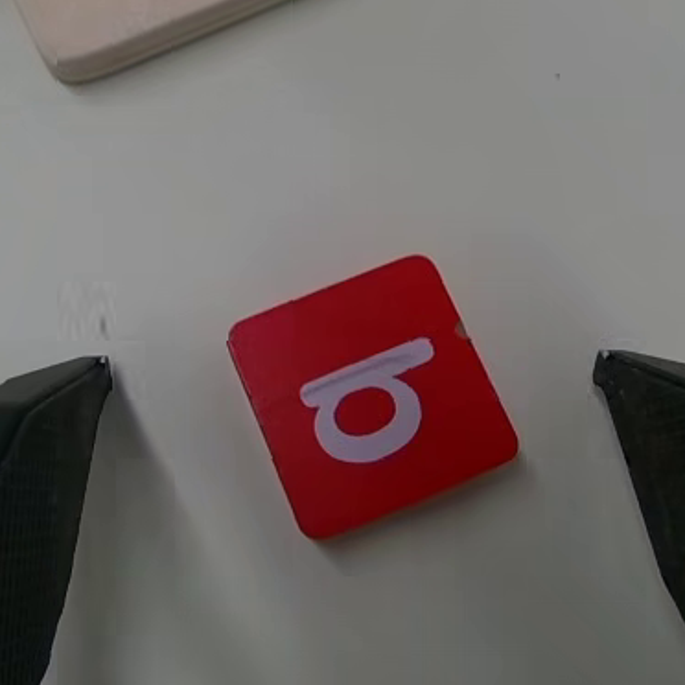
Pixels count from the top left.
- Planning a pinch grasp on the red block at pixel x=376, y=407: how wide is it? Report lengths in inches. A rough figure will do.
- 1 inch
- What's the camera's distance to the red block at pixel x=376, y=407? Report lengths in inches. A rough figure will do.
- 4 inches
